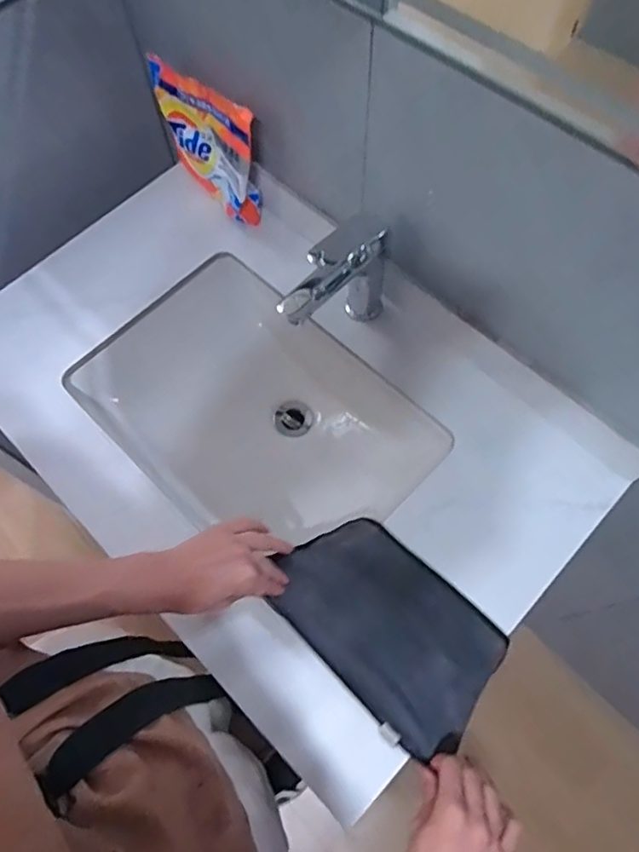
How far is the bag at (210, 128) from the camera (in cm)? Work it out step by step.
Opposite edges: (146, 54), (257, 224)
True span ~ 28.0 cm
Span in the image = sqrt((257 - 146)**2 + (224 - 54)**2) = 203 px
Focal length ~ 580 px
Distance = focal length * true span / span in the image = 580 * 28.0 / 203 = 80.0 cm
